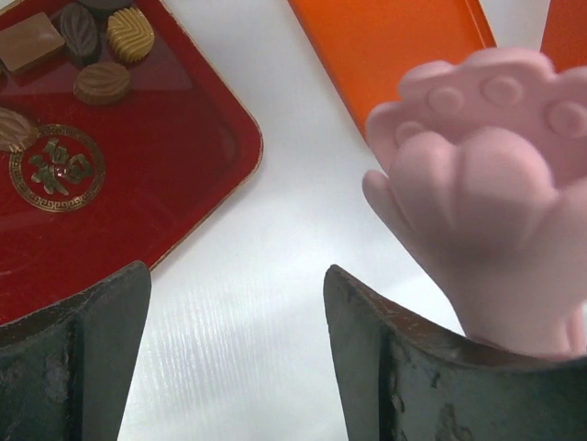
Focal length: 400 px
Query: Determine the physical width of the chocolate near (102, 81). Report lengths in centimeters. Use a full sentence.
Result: Side to side, the width of the chocolate near (102, 81) is about 3.4cm.
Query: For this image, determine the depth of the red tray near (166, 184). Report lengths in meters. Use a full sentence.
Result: The estimated depth of the red tray near (166, 184) from the camera is 0.277m.
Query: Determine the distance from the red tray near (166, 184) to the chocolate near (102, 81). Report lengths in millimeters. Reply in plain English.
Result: Straight-line distance, the red tray near (166, 184) to the chocolate near (102, 81): 77mm.
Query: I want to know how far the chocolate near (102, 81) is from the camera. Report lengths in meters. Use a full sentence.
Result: Looking through the camera, the chocolate near (102, 81) is about 0.249m away.
